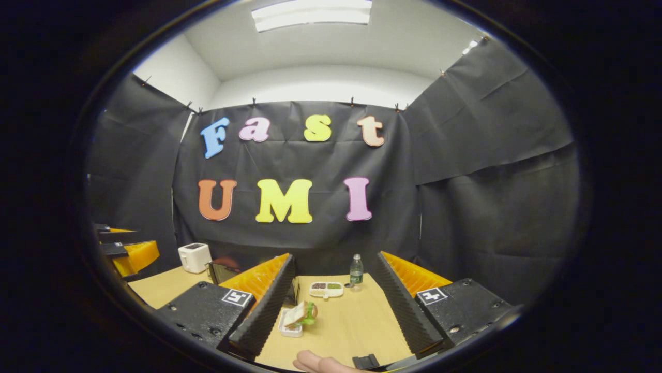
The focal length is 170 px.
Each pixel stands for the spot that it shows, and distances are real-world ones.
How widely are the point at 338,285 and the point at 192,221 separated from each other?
112.0 cm

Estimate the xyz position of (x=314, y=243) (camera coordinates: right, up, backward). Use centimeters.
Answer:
(-10.9, -37.6, -97.9)

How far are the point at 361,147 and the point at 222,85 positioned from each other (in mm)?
2462

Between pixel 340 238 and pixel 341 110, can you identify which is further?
pixel 341 110

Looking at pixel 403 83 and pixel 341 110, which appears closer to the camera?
pixel 341 110

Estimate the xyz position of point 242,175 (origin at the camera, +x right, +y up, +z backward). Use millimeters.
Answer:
(-602, 113, -1003)

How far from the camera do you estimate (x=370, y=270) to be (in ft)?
3.203

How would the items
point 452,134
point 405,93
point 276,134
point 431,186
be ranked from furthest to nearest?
point 405,93
point 276,134
point 431,186
point 452,134

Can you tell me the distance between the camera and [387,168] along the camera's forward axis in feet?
3.638

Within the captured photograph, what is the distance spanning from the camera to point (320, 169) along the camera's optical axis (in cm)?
110.0

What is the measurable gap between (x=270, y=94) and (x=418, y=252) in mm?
2265

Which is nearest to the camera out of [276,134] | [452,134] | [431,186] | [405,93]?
[452,134]

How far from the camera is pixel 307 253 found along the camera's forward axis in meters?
0.965

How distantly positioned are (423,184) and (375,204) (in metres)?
0.372

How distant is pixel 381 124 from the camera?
118.8cm

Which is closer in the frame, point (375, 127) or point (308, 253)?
point (308, 253)

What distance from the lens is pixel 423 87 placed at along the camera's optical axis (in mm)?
1661

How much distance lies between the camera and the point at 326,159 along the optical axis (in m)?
1.116

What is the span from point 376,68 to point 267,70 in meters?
1.606

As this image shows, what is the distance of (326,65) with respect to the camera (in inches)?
67.40

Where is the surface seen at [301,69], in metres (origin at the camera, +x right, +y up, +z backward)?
(-0.427, 1.887, -1.684)

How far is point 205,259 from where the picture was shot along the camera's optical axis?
0.708m

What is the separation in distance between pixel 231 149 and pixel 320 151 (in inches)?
26.05
